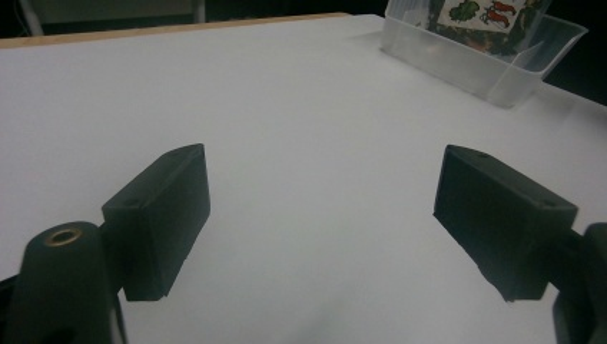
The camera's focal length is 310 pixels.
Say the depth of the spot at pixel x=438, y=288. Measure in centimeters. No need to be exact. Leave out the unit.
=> 18
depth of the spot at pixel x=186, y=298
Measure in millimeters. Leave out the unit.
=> 148
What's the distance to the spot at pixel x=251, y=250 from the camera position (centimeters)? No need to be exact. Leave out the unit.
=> 17
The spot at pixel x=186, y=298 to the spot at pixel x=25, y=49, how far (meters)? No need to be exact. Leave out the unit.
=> 0.31
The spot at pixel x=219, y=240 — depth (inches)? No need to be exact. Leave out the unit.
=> 7
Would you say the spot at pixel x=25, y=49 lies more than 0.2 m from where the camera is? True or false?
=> true
